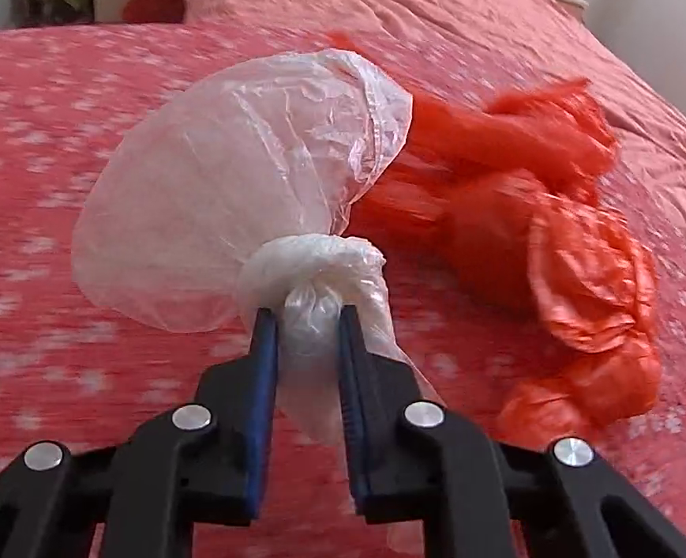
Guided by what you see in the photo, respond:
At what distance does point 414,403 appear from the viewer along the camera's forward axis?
0.086m

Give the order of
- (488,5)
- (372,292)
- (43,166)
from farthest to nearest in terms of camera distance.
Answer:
(488,5), (43,166), (372,292)

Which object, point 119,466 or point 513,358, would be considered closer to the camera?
point 119,466

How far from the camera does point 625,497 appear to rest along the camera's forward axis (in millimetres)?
60

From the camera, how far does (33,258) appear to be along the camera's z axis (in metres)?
0.177

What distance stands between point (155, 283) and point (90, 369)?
0.055 meters

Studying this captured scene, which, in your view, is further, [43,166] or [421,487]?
[43,166]

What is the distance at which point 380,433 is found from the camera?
0.080 meters

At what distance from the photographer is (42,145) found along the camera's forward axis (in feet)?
0.719

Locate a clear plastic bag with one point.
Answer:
[246,171]

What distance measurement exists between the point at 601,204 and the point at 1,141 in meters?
0.372

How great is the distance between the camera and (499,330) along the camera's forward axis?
208 mm

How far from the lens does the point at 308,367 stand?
0.375 feet

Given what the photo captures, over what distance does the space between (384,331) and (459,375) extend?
0.084m

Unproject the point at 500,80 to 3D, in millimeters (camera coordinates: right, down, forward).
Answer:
(140, -168, 383)

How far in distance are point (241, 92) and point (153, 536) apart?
5.01 inches

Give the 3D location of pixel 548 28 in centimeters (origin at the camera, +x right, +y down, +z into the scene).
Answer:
(72.0, -81.8, 139.6)

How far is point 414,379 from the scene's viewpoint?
3.70 inches
